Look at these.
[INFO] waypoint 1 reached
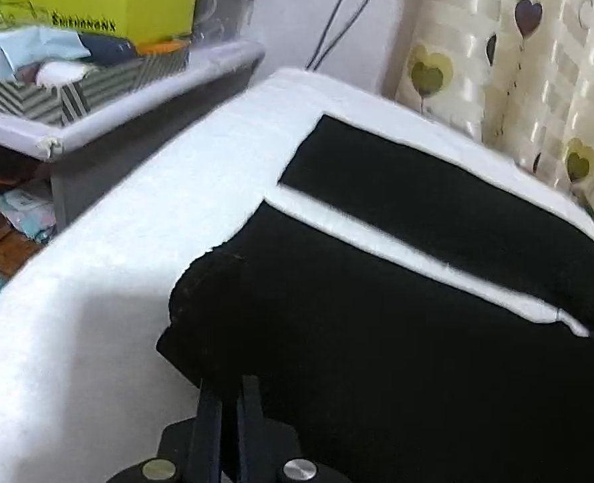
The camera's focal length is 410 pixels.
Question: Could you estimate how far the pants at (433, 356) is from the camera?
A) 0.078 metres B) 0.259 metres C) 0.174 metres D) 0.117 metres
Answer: C) 0.174 metres

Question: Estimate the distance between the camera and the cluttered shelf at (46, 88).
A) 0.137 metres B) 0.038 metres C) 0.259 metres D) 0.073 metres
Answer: C) 0.259 metres

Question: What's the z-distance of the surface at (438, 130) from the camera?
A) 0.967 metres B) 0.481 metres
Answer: B) 0.481 metres

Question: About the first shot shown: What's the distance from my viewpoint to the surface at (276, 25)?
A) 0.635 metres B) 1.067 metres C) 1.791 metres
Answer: A) 0.635 metres

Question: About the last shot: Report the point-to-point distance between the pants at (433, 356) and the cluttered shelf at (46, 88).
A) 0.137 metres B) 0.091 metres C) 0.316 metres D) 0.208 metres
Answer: C) 0.316 metres

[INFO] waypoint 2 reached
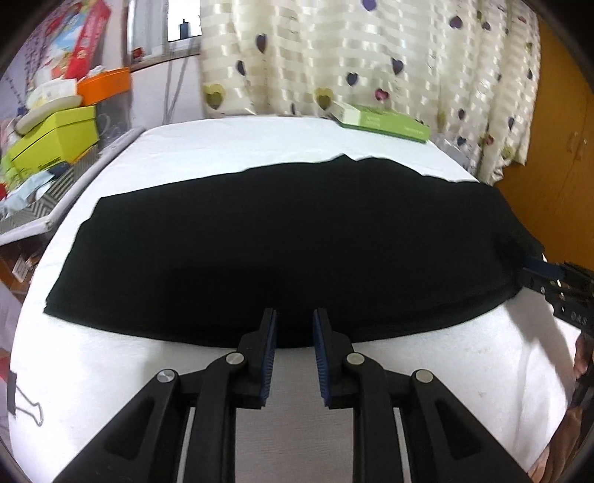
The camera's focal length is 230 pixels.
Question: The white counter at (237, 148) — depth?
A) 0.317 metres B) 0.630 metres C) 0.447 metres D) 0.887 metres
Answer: A) 0.317 metres

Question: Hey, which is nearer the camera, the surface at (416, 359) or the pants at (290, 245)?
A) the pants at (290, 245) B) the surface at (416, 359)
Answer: B) the surface at (416, 359)

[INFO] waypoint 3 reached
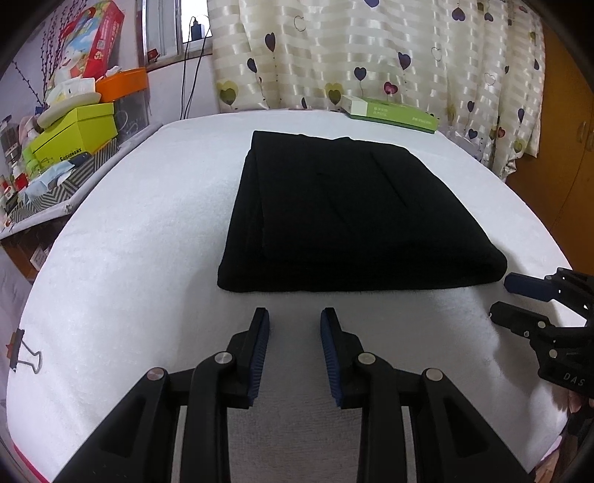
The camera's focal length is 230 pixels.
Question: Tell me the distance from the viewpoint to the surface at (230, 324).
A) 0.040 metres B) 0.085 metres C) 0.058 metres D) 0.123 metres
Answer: D) 0.123 metres

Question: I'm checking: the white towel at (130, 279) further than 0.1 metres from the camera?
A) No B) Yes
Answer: B) Yes

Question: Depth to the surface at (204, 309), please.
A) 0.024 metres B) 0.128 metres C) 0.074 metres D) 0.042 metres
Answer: B) 0.128 metres

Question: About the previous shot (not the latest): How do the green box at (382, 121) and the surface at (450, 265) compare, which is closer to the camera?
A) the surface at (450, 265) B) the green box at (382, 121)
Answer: A) the surface at (450, 265)

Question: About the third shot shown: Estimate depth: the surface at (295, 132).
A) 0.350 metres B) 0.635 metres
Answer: A) 0.350 metres

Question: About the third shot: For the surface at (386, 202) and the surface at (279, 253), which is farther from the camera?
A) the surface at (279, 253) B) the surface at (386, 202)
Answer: B) the surface at (386, 202)

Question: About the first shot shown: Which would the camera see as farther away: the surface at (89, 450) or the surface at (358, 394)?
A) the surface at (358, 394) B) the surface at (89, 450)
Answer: A) the surface at (358, 394)

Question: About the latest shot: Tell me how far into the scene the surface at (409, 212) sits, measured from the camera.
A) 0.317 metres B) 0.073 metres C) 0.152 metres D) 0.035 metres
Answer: C) 0.152 metres

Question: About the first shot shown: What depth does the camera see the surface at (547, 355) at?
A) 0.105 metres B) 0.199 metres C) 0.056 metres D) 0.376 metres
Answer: B) 0.199 metres

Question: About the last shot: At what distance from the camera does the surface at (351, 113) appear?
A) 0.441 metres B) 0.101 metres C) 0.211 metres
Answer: A) 0.441 metres

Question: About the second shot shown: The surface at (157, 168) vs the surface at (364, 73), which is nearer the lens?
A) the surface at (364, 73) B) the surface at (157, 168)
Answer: B) the surface at (157, 168)

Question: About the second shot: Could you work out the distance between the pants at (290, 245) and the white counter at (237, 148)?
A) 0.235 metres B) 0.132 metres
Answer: A) 0.235 metres

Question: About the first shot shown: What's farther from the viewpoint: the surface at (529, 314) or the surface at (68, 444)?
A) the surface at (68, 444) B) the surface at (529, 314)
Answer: B) the surface at (529, 314)

